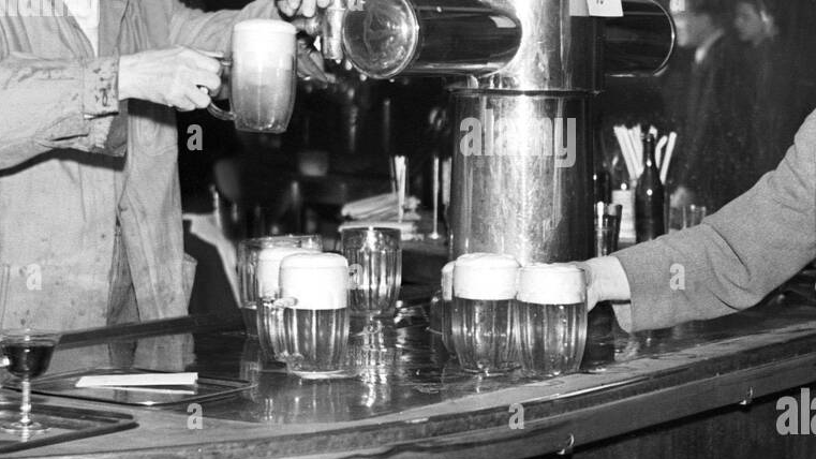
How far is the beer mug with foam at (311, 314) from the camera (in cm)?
267.8
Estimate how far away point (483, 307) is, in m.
2.75
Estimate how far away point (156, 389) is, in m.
2.59
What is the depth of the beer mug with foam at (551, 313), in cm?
276.2
